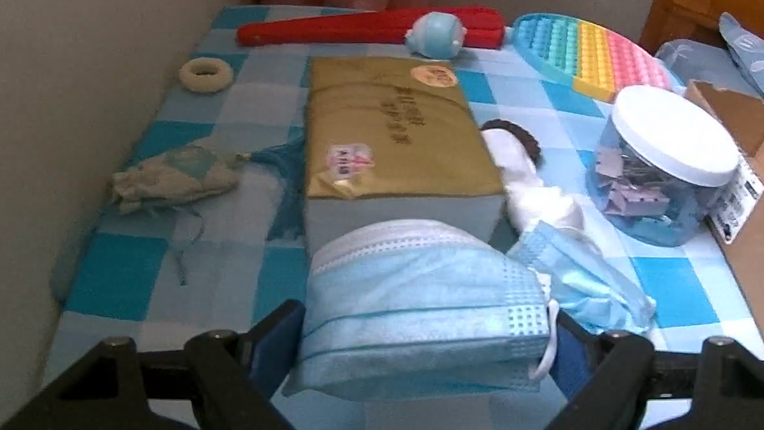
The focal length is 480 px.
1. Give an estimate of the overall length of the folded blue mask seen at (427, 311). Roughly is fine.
Roughly 7 centimeters at its longest.
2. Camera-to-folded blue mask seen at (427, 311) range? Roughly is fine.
It's roughly 12 centimeters from the lens.
